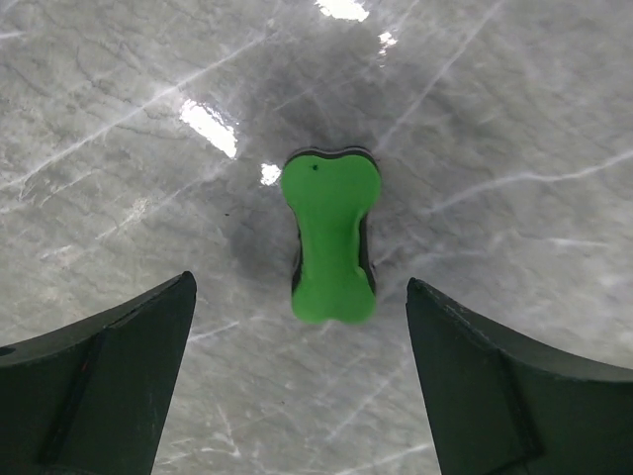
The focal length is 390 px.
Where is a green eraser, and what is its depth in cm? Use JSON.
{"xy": [330, 190], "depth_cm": 14.3}
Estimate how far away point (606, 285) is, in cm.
17.6
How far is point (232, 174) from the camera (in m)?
0.163
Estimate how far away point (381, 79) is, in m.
0.144
